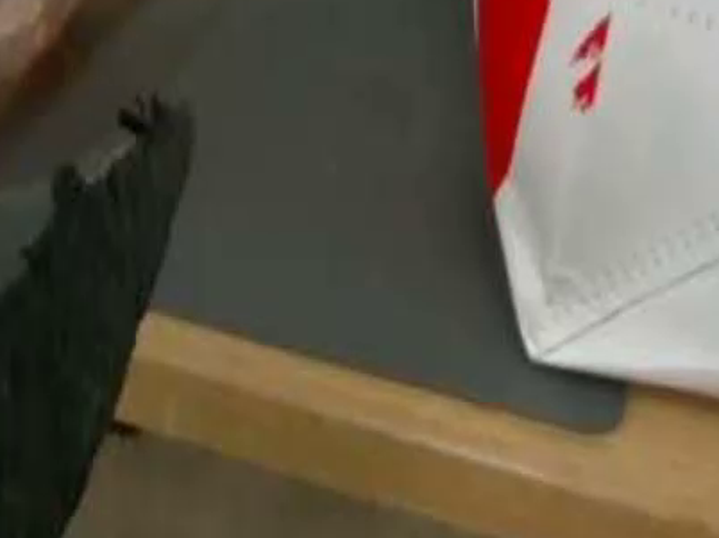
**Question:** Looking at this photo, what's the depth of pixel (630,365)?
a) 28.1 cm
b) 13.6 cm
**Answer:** a

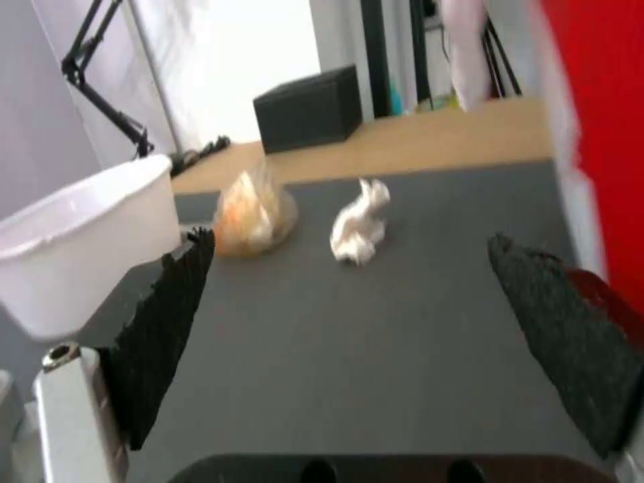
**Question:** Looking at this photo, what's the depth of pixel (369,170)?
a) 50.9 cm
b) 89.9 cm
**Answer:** a

